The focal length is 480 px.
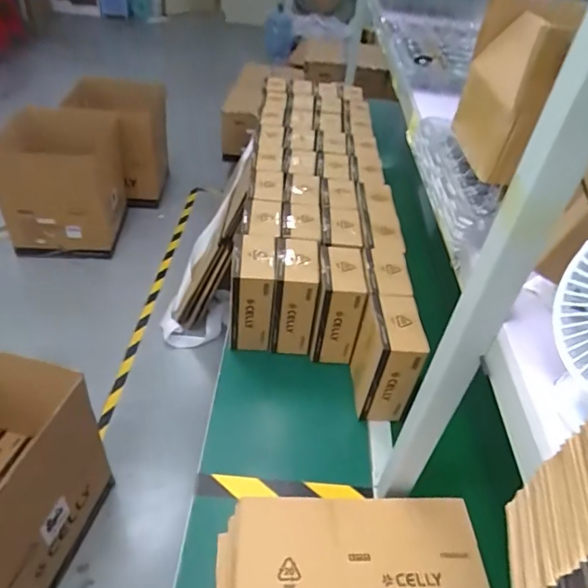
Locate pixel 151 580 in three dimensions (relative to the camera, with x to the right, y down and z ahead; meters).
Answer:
(-0.423, 0.849, 1.431)

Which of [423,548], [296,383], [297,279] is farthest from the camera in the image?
[296,383]

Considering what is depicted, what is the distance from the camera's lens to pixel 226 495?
0.82 meters

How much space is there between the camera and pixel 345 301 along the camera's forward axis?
941 mm

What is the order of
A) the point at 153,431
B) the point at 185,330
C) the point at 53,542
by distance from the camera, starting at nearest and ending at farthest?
1. the point at 53,542
2. the point at 153,431
3. the point at 185,330

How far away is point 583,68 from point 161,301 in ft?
7.65

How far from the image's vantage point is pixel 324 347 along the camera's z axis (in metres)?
1.03

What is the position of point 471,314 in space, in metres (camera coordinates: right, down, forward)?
(0.184, 0.021, 0.500)

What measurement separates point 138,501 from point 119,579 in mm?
233

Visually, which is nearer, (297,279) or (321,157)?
(297,279)

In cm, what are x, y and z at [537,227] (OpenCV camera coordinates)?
(21.4, -5.8, 42.5)

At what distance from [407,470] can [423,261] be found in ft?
1.31

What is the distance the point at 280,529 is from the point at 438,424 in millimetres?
264

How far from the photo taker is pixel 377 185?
127.3 cm

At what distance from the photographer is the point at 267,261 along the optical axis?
984 millimetres

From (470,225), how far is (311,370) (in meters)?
0.58

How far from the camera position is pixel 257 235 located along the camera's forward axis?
107.7cm

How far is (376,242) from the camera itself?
1065 millimetres

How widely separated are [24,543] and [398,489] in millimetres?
959

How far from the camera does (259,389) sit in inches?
45.52

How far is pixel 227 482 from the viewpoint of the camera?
82.8cm

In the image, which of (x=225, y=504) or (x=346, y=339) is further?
(x=346, y=339)

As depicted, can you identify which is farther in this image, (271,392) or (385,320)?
(271,392)
